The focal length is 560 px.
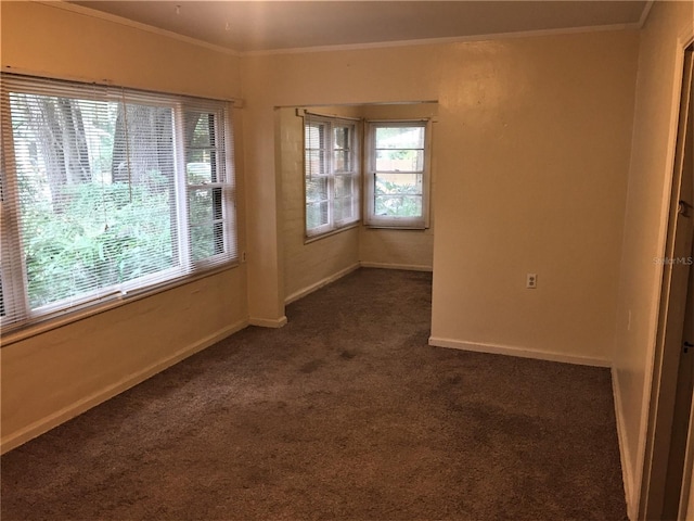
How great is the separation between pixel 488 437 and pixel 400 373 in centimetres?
99

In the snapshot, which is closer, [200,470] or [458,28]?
[200,470]

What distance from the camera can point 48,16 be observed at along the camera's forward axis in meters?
3.01

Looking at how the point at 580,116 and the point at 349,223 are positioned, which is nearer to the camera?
the point at 580,116

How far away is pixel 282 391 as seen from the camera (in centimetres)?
367

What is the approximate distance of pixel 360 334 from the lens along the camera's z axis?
15.8ft

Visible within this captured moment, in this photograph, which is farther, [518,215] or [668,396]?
[518,215]

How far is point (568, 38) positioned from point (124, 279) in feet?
11.1

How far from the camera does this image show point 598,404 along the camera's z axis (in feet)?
11.3

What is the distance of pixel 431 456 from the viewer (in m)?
2.87

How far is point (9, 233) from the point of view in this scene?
2.86m

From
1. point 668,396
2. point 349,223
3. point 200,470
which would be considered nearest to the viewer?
point 668,396

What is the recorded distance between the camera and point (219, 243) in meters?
4.64

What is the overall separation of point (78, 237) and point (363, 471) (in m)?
2.08

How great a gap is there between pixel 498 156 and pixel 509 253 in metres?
0.72

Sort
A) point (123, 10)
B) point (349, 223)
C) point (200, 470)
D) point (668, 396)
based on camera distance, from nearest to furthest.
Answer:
point (668, 396) < point (200, 470) < point (123, 10) < point (349, 223)

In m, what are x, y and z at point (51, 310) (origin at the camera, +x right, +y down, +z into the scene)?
(-1.66, 0.28, 3.13)

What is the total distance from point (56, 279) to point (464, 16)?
287cm

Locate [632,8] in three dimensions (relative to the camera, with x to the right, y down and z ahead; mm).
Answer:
(1660, -1465, 3242)

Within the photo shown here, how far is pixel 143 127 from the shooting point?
3678 mm

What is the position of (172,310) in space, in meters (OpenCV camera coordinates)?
(-1.29, 0.37, 4.12)

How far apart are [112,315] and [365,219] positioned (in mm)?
4614

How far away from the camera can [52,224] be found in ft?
10.1
